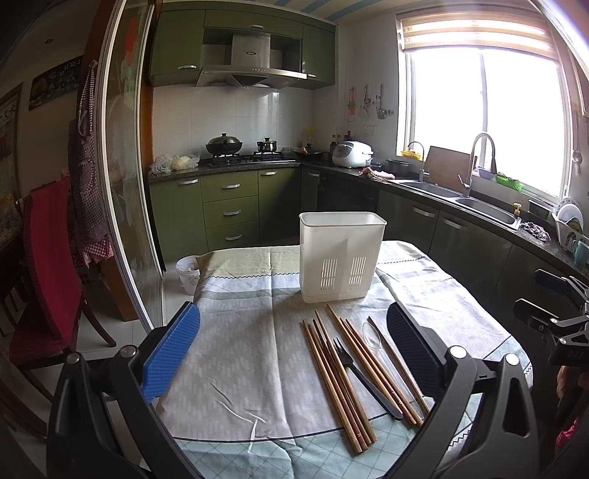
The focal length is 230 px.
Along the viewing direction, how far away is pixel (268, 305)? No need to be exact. 16 inches
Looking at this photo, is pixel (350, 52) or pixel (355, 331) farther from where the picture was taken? pixel (350, 52)
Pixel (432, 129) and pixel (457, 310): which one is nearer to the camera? pixel (457, 310)
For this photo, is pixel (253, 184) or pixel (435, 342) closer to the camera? pixel (435, 342)
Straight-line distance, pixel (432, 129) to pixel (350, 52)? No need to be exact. 47 inches
